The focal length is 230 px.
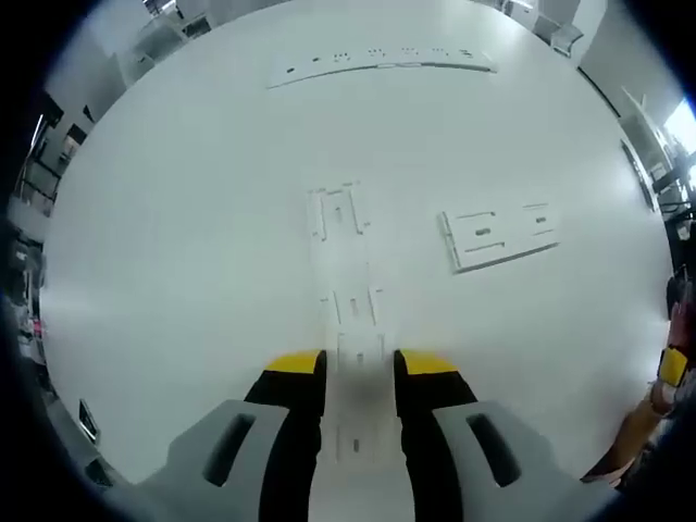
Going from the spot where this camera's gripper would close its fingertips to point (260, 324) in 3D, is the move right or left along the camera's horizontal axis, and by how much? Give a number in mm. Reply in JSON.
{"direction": "left", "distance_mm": 51}

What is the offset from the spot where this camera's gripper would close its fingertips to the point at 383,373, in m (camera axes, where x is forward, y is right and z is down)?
(-0.017, 0.017, 0.009)

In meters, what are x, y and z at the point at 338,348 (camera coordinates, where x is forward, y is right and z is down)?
(0.113, -0.009, 0.047)

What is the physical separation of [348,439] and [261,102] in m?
0.268

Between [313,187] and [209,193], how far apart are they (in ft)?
0.277

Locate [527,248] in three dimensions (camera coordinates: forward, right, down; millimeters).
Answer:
(123, 115, -6)

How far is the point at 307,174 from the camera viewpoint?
5.45 inches

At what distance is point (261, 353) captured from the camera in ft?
0.372

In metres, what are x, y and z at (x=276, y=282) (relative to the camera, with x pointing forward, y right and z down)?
(0.123, -0.044, 0.014)

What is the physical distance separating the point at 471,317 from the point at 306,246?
100 mm

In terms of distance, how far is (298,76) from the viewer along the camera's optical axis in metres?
0.172

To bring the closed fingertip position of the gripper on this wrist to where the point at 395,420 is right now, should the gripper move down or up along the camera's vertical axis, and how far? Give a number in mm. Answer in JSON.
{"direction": "down", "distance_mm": 37}

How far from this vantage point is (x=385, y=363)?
0.109 meters

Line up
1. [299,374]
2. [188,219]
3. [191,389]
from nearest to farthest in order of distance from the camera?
[299,374]
[191,389]
[188,219]

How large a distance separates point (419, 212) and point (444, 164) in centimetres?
4.3

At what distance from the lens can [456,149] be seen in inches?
5.60

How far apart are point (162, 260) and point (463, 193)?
0.228 m

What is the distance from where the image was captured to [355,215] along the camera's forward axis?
0.129 metres

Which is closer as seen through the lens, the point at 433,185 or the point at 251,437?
the point at 251,437

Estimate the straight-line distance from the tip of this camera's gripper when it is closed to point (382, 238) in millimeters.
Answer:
63

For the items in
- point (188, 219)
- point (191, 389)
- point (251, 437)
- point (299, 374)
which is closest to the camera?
point (251, 437)

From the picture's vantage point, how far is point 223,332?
0.384 ft

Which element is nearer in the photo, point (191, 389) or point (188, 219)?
point (191, 389)

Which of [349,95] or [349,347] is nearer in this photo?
[349,347]

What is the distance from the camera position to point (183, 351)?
114 mm

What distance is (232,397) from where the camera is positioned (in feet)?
0.350

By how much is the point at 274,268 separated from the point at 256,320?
0.105 ft
